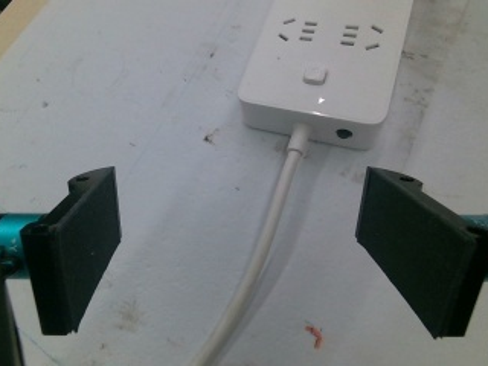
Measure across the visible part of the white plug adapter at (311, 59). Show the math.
Real size ~ 8.5 cm
Edges: (255, 48), (394, 77)
Apparent size = sqrt((394 - 255)**2 + (77 - 48)**2) = 142 px
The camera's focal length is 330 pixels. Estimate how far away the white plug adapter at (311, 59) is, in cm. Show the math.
Distance from the camera = focal length * real size / apparent size = 330 * 8.5 / 142 = 19.8 cm
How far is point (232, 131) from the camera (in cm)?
23.0
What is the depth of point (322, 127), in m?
0.195
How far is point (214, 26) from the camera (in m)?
0.277
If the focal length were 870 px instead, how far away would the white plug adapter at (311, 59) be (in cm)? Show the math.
Distance from the camera = focal length * real size / apparent size = 870 * 8.5 / 142 = 52.1 cm
